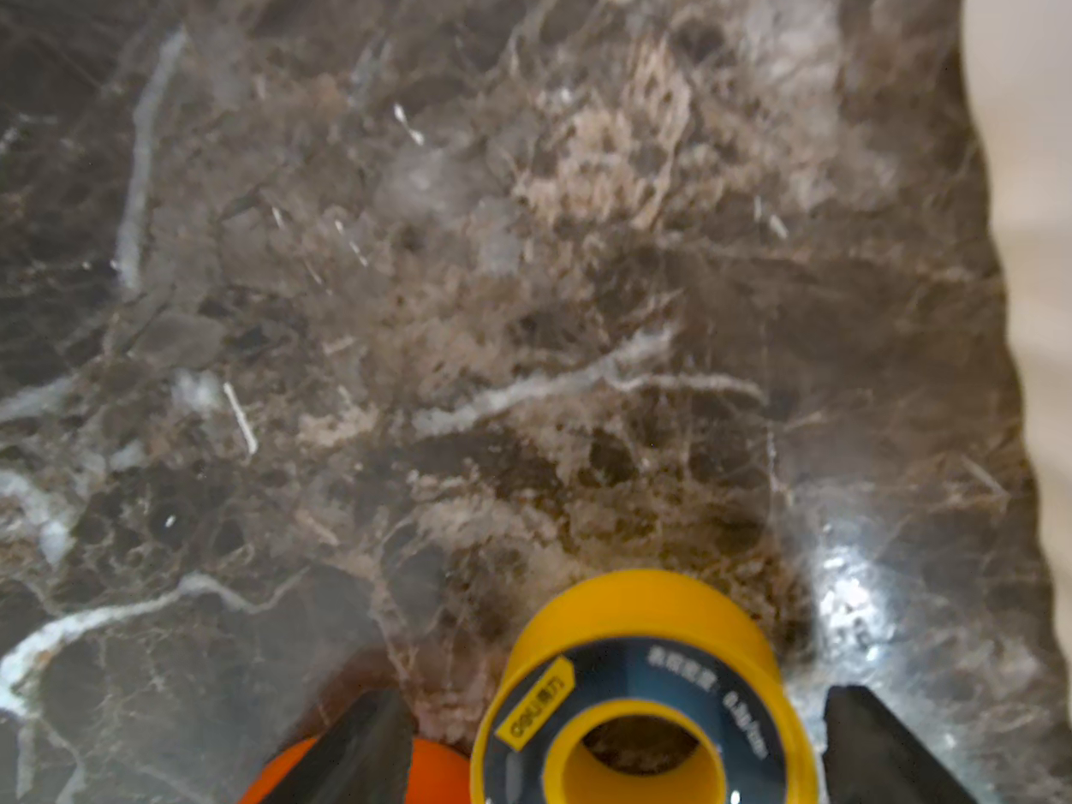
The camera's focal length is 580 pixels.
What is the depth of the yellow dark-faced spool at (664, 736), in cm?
9.2
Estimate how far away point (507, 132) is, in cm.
9.2
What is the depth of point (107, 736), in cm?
12.0
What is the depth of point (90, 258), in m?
0.100
